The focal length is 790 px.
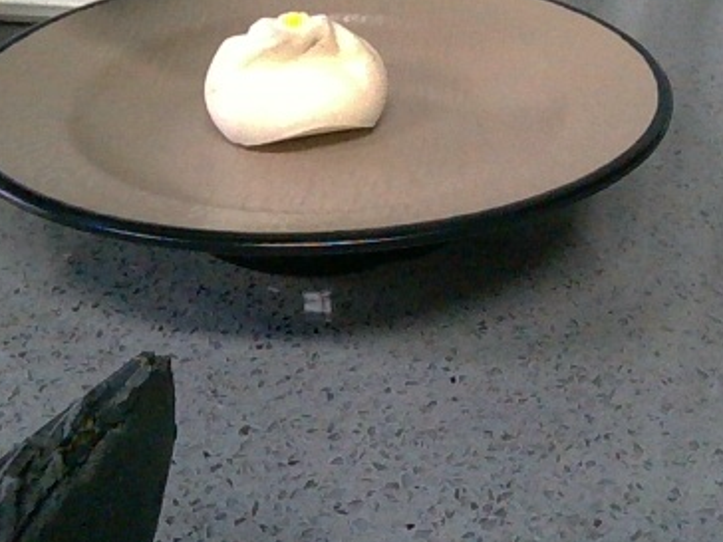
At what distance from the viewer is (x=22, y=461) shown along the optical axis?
0.262 feet

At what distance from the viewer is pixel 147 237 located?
0.172 meters

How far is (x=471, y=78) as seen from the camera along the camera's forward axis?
11.89 inches

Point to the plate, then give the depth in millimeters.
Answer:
(573,94), 266 millimeters

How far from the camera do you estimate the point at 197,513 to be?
0.579 feet

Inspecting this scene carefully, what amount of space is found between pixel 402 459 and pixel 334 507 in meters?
0.020

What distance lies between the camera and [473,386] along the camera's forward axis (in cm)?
20.5

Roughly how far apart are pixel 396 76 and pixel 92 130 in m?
0.120

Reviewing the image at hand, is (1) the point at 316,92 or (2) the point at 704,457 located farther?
(1) the point at 316,92

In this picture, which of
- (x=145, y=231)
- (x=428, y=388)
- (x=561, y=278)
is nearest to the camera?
(x=145, y=231)

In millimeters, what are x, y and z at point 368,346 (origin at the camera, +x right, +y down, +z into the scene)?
(2, 20, 219)

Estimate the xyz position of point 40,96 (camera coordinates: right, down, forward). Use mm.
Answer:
(-100, -55, 250)

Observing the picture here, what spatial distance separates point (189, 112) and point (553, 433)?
174 millimetres

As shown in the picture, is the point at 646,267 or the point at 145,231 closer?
the point at 145,231

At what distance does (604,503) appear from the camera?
0.175m

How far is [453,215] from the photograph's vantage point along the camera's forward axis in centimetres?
17.8

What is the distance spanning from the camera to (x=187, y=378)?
0.691ft

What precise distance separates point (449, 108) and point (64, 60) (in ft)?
0.447
